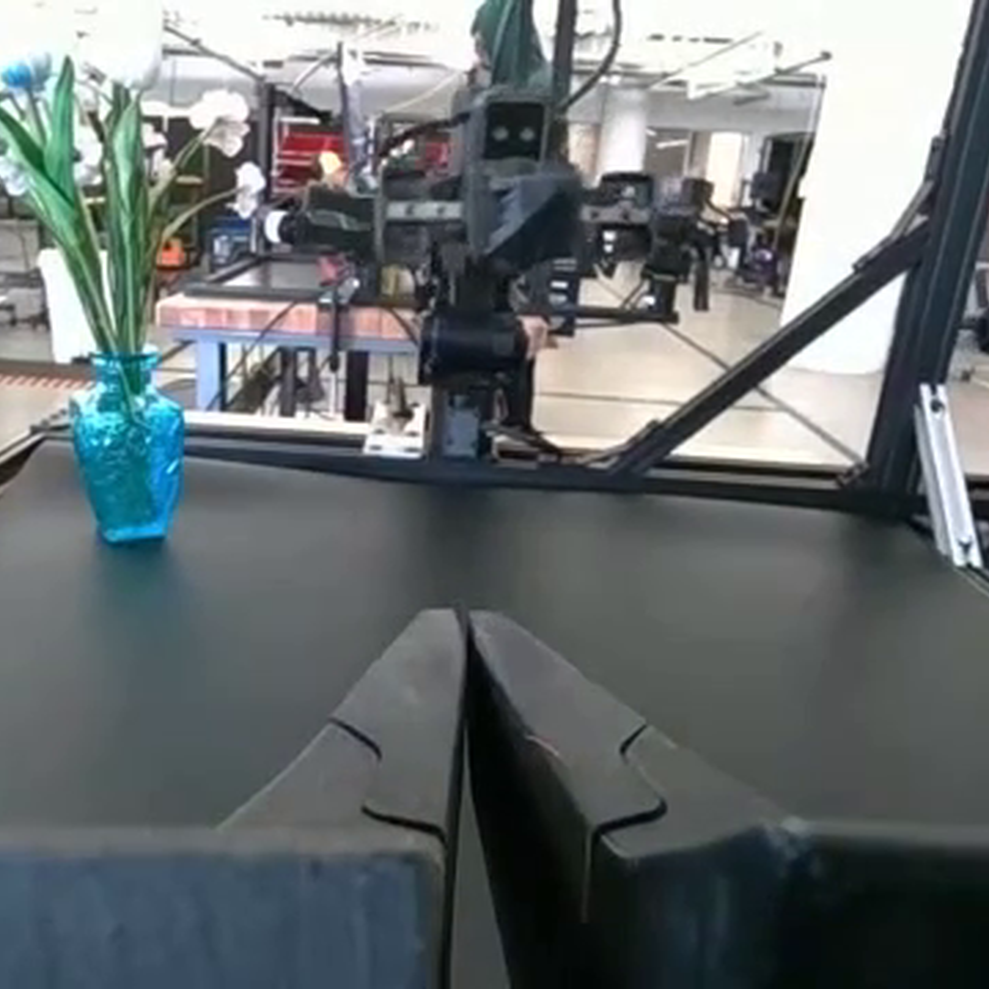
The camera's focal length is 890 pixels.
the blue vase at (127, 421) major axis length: 126 mm
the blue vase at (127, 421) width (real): 69 mm
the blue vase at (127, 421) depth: 583 mm
